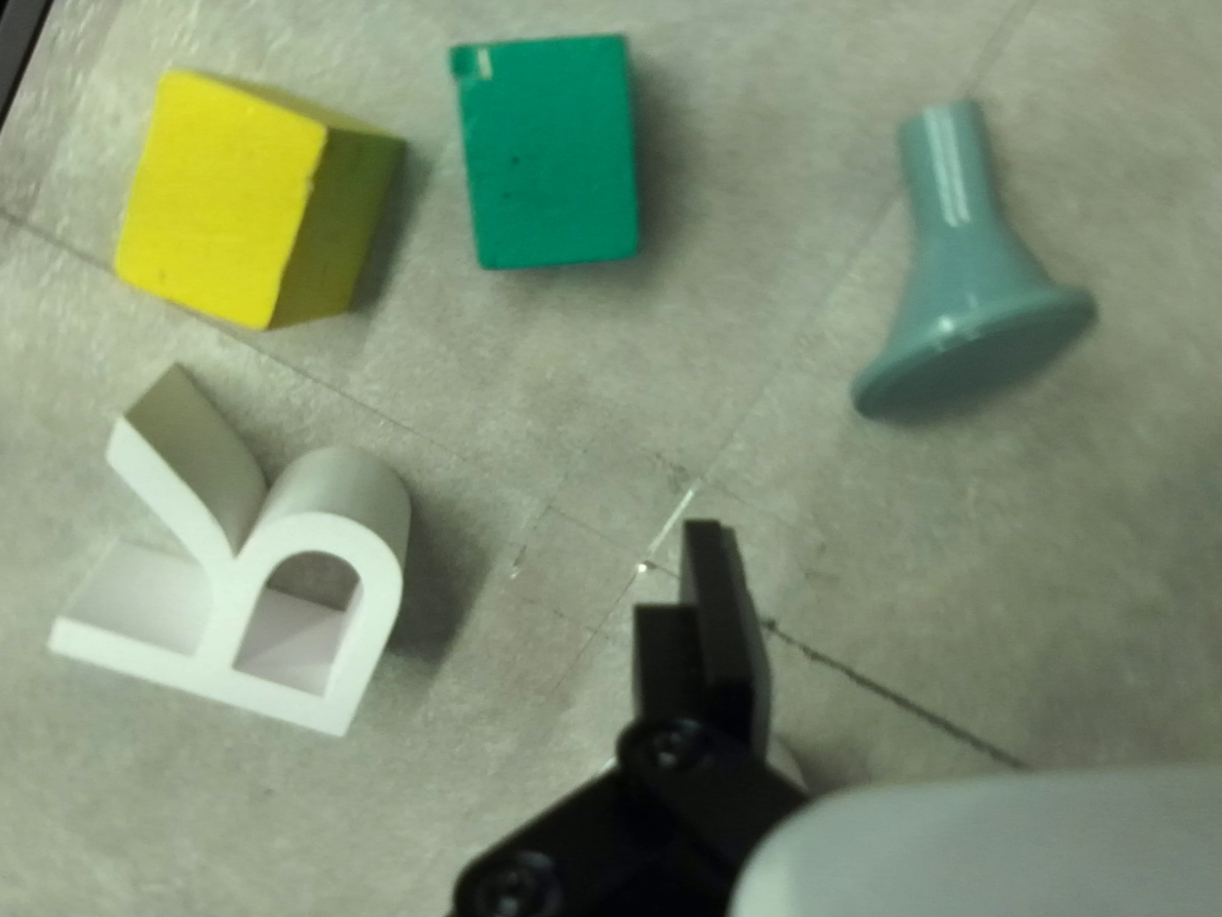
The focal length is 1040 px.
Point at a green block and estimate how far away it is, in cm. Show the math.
Pixel: (549, 156)
Edges: (464, 158), (635, 144)
Size in the image = sqrt((635 - 464)^2 + (158 - 144)^2) = 172 px
True size ≈ 3.2 cm
Distance from the camera = focal length * true size / size in the image = 1040 * 3.2 / 172 = 19.3 cm
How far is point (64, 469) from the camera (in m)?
0.24
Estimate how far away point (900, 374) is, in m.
0.22
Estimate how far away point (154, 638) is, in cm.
22.0
